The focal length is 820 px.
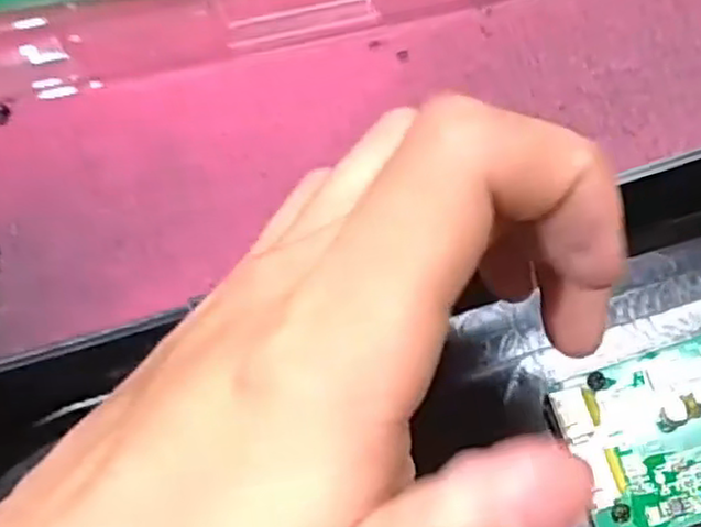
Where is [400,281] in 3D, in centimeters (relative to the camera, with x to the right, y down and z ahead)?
(0.8, 0.3, 11.8)

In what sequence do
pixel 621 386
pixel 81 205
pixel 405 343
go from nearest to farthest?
pixel 405 343 < pixel 621 386 < pixel 81 205

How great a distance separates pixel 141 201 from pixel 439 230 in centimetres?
17.3

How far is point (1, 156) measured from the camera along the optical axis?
28.6 centimetres

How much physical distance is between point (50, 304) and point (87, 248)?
0.02 meters

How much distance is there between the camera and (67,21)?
29.6 cm

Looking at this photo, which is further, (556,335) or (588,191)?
(556,335)

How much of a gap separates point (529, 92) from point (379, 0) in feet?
0.20

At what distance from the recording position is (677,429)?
208 millimetres

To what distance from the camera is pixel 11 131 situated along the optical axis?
0.29 metres

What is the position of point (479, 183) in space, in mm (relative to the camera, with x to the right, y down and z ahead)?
(19, -12, 121)

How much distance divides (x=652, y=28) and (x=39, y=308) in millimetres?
216

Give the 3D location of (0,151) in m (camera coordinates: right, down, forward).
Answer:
(-0.110, -0.034, 0.287)

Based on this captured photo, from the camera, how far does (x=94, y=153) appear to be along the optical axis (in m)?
0.28

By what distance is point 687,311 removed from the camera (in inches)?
8.88

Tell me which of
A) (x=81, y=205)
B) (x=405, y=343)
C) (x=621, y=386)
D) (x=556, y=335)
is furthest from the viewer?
(x=81, y=205)

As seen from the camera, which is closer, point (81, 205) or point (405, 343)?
point (405, 343)

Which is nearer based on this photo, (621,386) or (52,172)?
(621,386)

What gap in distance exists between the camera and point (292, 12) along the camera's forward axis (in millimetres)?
292

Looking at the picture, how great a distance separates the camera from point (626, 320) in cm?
22.8

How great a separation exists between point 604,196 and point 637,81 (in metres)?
0.15

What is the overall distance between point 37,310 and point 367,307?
0.569ft

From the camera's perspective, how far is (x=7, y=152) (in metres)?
0.29
